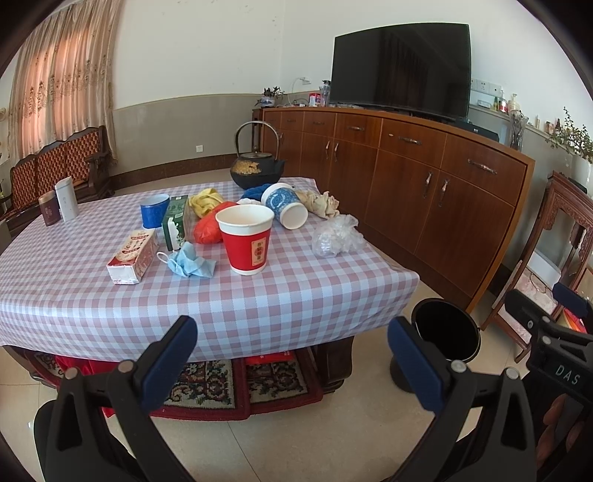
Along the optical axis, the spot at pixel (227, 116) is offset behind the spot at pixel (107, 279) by 80.9 inches.
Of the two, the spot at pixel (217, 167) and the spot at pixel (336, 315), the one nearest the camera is the spot at pixel (336, 315).
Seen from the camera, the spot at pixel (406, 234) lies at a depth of 41.4 inches.
